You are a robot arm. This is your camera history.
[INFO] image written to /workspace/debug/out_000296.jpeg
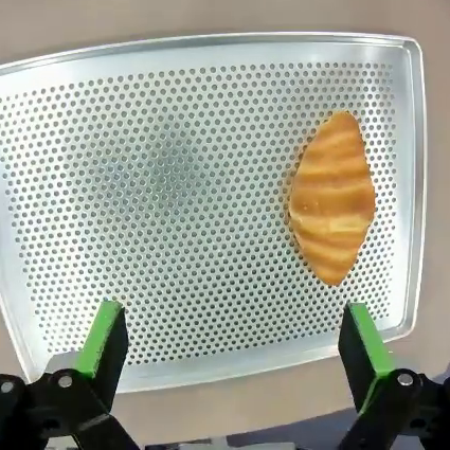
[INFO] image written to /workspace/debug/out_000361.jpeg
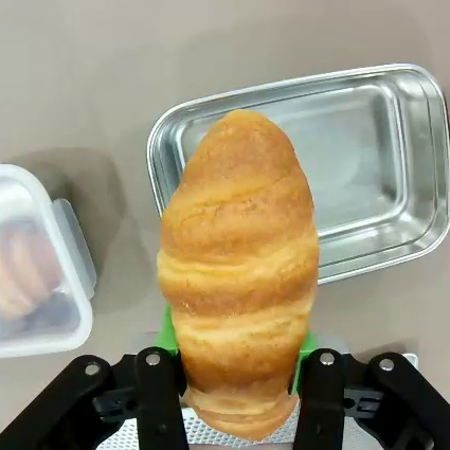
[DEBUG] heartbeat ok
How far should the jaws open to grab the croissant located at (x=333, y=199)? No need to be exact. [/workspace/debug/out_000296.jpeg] Measured across, the croissant located at (x=333, y=199) comes to 71 mm.
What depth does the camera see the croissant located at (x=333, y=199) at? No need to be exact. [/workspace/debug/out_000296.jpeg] From where the picture was taken, the croissant located at (x=333, y=199) is about 286 mm away.
